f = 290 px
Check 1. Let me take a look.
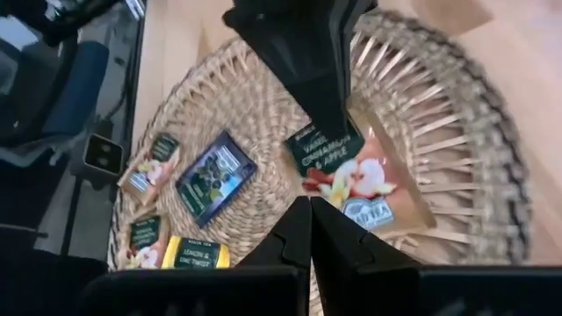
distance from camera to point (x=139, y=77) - 0.42 meters
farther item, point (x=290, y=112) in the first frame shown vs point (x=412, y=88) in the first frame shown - point (x=290, y=112) in the first frame shown
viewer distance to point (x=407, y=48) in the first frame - 0.25 meters
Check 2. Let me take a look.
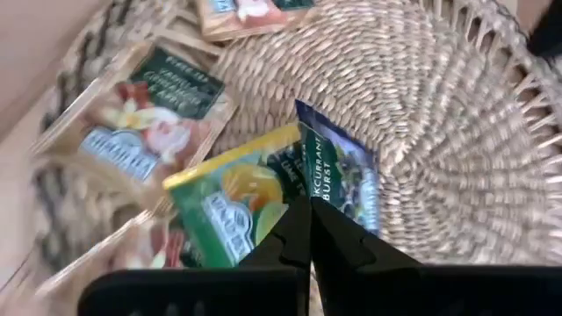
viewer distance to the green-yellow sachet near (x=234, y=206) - 0.13 meters
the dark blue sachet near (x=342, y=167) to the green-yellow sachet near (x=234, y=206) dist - 0.06 meters
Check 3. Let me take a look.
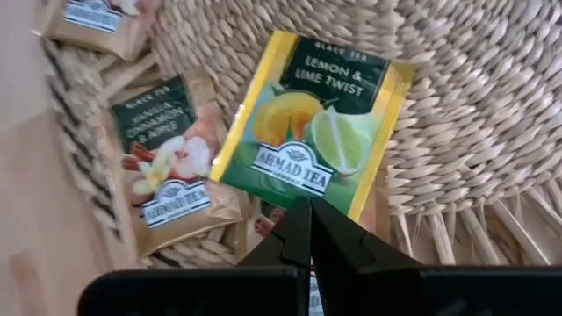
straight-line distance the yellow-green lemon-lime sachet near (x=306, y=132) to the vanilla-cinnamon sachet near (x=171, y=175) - 0.07 meters
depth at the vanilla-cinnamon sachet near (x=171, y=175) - 0.13 meters
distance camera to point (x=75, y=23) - 0.14 meters
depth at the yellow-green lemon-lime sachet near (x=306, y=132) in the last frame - 0.12 meters
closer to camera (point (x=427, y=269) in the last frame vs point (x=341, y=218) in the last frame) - point (x=427, y=269) in the last frame
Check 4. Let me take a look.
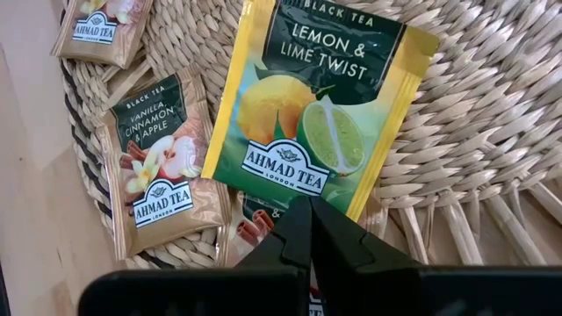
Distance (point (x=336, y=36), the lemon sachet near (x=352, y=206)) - 0.06 meters
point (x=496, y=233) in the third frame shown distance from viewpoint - 0.11 meters
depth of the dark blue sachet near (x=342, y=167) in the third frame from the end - 0.14 meters
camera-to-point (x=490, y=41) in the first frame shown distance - 0.22 meters
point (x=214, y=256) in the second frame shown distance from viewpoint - 0.13 meters
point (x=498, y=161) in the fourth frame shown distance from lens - 0.08 meters
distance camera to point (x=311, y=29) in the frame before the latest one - 0.14 meters
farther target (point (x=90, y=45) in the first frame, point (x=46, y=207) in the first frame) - point (x=46, y=207) in the first frame
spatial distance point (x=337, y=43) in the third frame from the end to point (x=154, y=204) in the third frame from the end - 0.15 meters
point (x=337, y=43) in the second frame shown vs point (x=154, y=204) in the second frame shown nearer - point (x=154, y=204) in the second frame shown
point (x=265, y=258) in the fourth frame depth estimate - 0.06 meters
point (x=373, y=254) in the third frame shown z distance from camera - 0.06 meters
